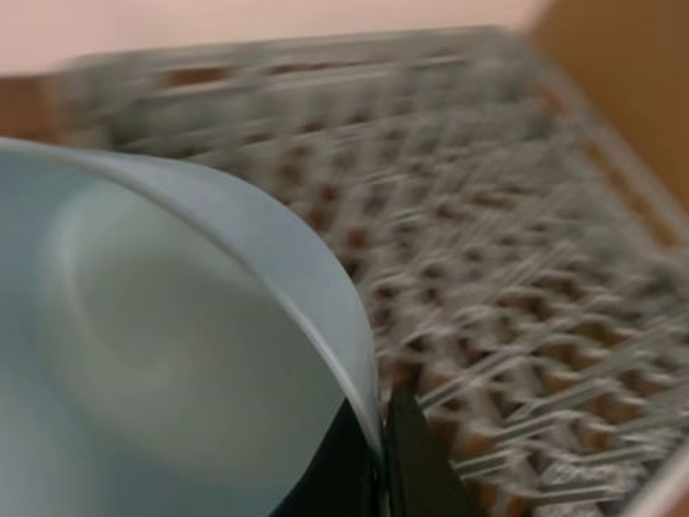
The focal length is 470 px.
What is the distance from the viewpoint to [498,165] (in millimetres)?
505

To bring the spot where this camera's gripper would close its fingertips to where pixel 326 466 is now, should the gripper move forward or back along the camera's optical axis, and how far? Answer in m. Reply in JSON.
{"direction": "back", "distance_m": 0.031}

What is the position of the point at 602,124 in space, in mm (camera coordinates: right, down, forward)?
(288, -150, 501)

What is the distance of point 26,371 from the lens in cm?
13.2

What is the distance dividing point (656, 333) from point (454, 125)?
0.980ft

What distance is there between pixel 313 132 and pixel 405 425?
1.345 ft

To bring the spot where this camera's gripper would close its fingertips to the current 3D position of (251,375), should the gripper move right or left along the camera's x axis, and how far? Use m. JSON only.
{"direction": "left", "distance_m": 0.032}

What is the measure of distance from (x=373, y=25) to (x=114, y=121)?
0.309m

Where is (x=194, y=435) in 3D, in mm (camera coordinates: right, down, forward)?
(-44, 52, 139)

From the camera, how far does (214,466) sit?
135mm

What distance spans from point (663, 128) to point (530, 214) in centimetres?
20.5

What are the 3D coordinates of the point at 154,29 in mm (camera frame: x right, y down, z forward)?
(-176, -213, 439)

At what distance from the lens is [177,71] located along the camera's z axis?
375mm

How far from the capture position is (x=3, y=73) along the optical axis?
1.379 ft

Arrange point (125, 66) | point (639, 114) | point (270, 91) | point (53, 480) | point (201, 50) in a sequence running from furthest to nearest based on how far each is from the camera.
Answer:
point (639, 114) > point (270, 91) > point (201, 50) > point (125, 66) > point (53, 480)

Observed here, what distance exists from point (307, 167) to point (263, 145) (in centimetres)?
4.5

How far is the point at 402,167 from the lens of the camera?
0.475 meters

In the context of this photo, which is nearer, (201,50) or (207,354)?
(207,354)

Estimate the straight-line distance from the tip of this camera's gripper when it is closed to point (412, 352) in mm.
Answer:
302

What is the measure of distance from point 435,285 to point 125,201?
34.1 centimetres

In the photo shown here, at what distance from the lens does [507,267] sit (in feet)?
1.487

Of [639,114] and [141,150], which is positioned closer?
[141,150]

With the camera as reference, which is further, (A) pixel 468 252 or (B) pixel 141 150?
(A) pixel 468 252

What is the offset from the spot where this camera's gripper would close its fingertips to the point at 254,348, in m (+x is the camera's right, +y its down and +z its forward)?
(-0.030, -0.009, 0.039)

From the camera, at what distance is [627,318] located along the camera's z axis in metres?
0.451

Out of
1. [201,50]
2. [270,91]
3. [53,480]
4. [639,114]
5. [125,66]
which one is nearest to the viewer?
[53,480]

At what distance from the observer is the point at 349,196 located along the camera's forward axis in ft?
1.475
